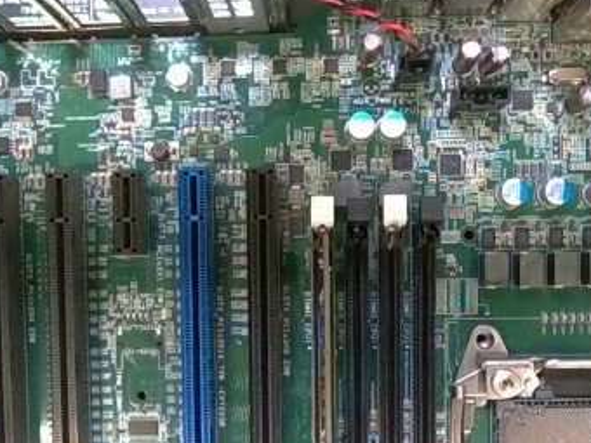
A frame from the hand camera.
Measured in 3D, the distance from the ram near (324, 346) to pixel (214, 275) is 4.1 cm.
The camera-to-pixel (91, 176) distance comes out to 21.7 cm.
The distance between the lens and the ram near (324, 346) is 20.8 cm.
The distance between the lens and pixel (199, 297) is 20.8 cm.
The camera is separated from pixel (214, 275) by 21.3 cm.
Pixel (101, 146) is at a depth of 21.8 cm.
